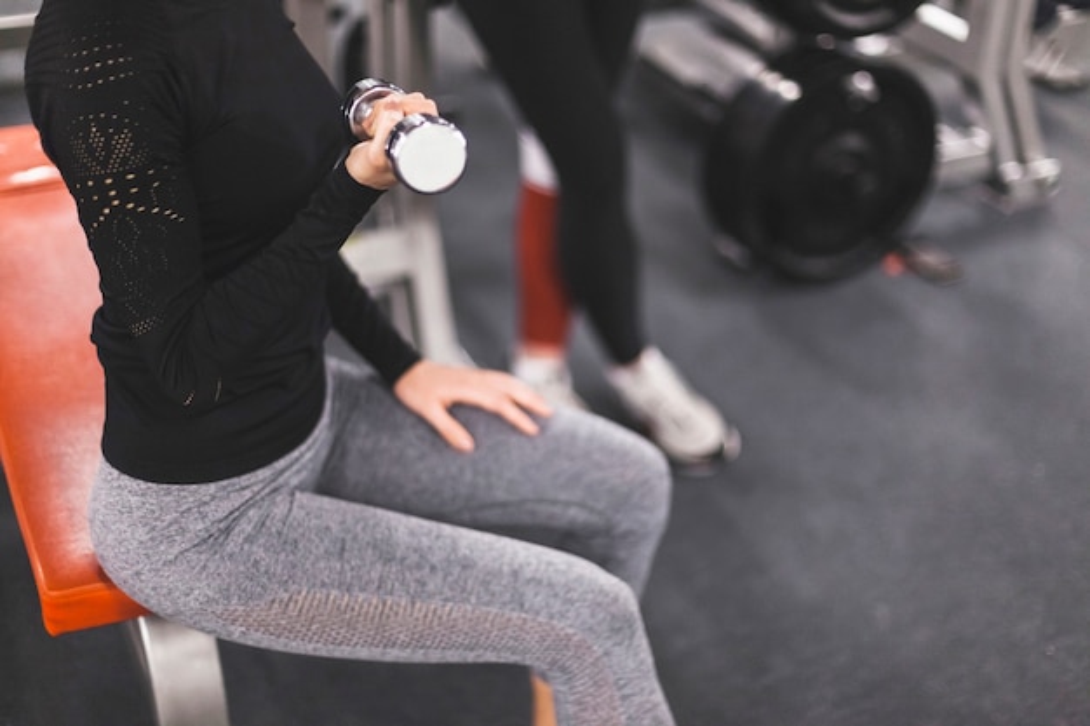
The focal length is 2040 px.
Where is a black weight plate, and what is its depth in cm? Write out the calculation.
Pixel: (820, 162)
Edge pixels: (737, 239), (913, 77)
Apparent span = sqrt((913 - 737)^2 + (239 - 77)^2) = 239 px
Real span ≈ 41.2 cm
Distance from the camera = focal length * real span / apparent span = 2040 * 41.2 / 239 = 351.7 cm
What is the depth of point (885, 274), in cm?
372.5
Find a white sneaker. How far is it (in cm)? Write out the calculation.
Pixel: (674, 411)
Edge pixels: (617, 366), (732, 460)
Apparent span = sqrt((732 - 617)^2 + (460 - 366)^2) = 149 px
Real span ≈ 23.0 cm
Distance from the camera = focal length * real span / apparent span = 2040 * 23.0 / 149 = 314.9 cm
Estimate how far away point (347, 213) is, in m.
2.00
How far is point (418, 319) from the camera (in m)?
3.28
